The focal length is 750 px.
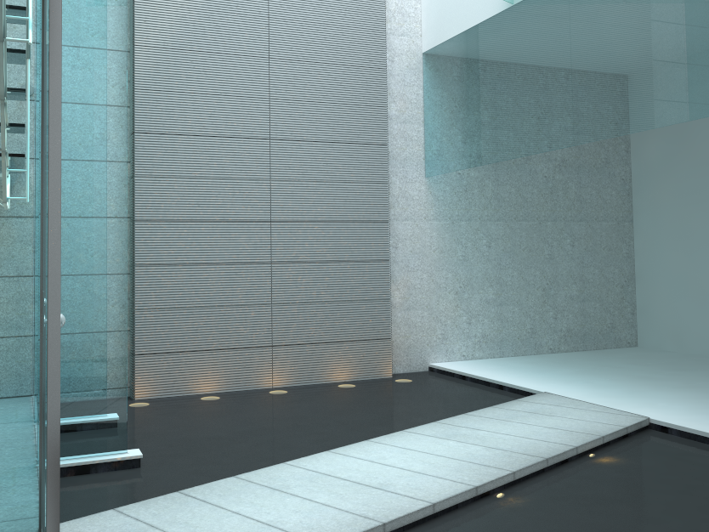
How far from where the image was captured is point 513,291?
266 inches

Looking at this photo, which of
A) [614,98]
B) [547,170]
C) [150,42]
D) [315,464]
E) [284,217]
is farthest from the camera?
[547,170]

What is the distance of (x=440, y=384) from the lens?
5708mm

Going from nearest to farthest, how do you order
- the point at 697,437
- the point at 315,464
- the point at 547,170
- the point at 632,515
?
1. the point at 632,515
2. the point at 315,464
3. the point at 697,437
4. the point at 547,170

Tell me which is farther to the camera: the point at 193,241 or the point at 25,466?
the point at 193,241

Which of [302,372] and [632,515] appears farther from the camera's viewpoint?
[302,372]

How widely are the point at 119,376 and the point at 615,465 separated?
2.31 meters

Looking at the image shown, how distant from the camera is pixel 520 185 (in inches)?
267

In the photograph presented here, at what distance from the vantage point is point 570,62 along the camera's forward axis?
15.3 feet

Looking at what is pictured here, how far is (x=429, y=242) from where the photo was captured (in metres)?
6.41

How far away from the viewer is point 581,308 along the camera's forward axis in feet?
23.2

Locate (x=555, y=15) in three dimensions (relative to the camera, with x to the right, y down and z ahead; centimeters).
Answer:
(130, -161, 477)

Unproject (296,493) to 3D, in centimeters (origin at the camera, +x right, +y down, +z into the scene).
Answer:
(-22, 87, 294)

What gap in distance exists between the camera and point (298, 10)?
5.72m

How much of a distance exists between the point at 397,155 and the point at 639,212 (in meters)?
2.60

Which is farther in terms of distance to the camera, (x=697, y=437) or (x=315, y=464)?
(x=697, y=437)

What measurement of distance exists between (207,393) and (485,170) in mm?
3061

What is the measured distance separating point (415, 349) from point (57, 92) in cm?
487

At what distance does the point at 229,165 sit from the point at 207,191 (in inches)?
10.4

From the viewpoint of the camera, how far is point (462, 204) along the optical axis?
654cm

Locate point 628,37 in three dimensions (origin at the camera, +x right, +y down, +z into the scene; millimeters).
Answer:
(1554, -1292, 4203)

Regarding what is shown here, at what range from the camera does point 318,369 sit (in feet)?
19.1

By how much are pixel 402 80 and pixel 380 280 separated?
67.9 inches
